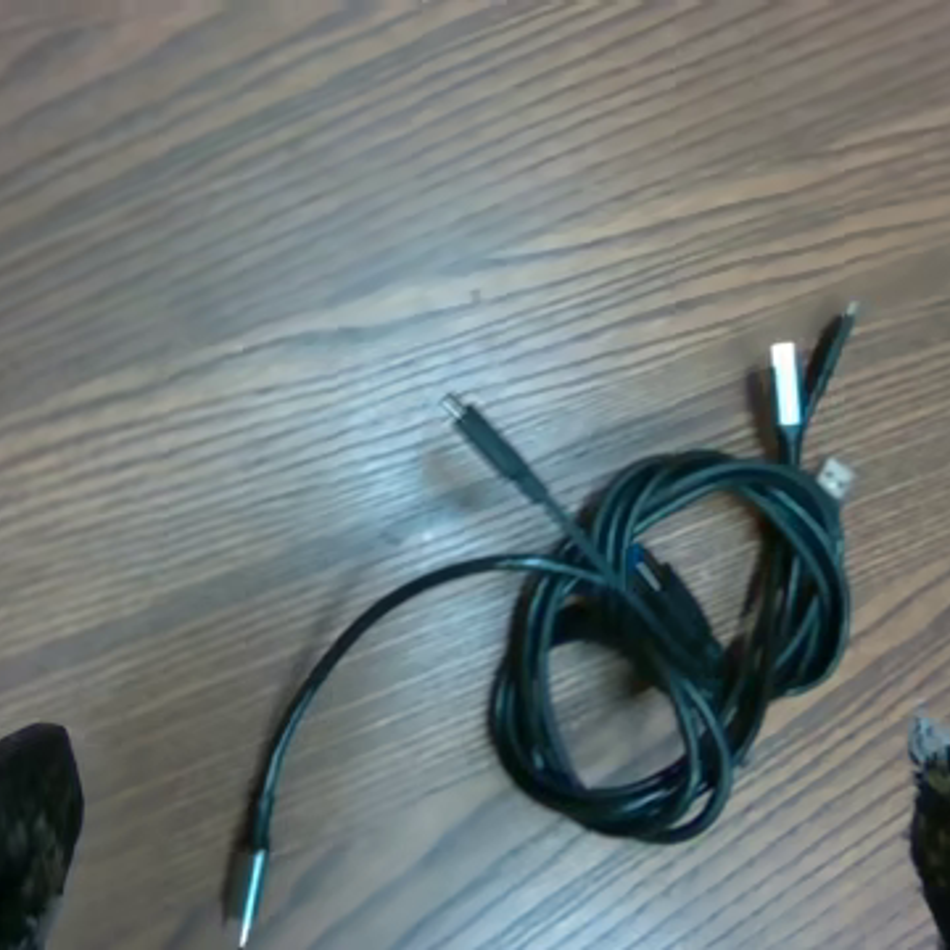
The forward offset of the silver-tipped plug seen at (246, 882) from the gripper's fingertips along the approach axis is 106 mm.
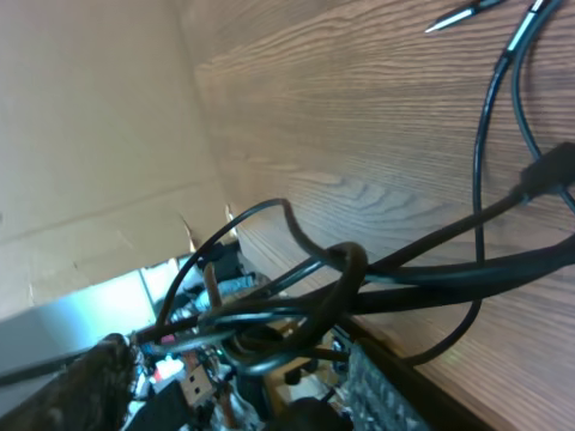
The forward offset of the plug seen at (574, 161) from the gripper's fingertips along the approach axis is 122 mm.
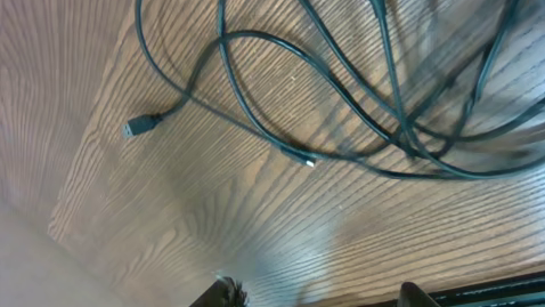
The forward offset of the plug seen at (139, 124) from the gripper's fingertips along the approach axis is 285 mm.
